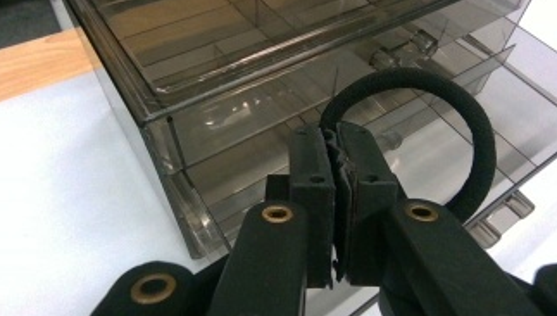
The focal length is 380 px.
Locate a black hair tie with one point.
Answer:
[480, 149]

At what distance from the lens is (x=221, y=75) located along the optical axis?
129mm

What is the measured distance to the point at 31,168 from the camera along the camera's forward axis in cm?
23.1

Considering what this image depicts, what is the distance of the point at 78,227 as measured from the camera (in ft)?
0.682

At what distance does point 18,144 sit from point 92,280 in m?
0.113

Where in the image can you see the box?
(211, 12)

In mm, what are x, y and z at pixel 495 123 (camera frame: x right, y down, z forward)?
(155, -25, 259)

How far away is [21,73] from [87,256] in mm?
199

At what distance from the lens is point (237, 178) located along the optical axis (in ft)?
0.730

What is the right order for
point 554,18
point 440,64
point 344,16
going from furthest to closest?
1. point 554,18
2. point 440,64
3. point 344,16

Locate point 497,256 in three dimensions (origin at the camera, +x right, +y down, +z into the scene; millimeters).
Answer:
(119, 53, 200)

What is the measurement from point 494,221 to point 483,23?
11.4 centimetres

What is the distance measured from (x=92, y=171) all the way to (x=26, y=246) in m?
0.051

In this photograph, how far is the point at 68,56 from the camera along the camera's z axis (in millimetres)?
324

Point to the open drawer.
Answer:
(549, 80)

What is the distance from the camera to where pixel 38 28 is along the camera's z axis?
1.402 meters

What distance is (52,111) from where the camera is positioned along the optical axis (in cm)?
25.9

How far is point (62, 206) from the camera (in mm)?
215

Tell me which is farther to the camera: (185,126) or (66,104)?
(66,104)

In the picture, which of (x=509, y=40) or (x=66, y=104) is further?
(x=66, y=104)
